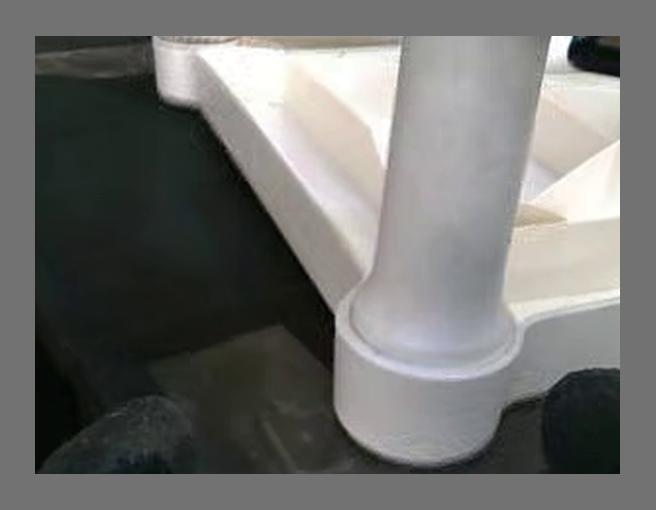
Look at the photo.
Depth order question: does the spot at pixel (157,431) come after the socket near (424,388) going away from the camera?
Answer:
no
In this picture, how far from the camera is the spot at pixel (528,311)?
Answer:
24.0 cm
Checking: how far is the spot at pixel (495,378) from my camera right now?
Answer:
22.1 cm
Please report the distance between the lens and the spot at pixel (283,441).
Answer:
23.9 cm
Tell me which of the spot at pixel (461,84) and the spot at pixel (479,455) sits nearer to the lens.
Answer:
the spot at pixel (461,84)
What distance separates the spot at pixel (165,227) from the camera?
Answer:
35.2 cm
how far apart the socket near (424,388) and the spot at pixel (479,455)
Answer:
3.7 cm
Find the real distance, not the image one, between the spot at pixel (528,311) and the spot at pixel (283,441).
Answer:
8.4 cm
